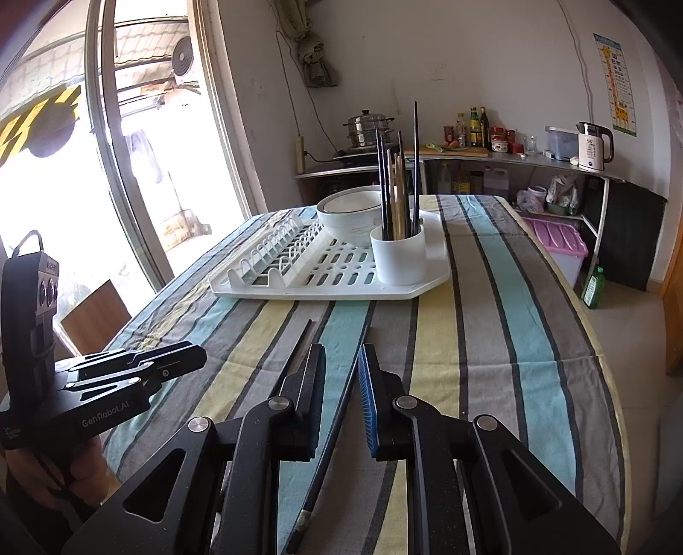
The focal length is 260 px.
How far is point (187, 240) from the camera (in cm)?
335.5
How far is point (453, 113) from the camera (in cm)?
122.7
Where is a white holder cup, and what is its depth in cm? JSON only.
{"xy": [401, 259], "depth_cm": 29.7}
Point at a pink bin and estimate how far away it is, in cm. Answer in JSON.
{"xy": [560, 239], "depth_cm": 98.9}
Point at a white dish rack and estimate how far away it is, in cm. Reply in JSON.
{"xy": [297, 263], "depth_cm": 40.8}
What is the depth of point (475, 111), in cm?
112.2
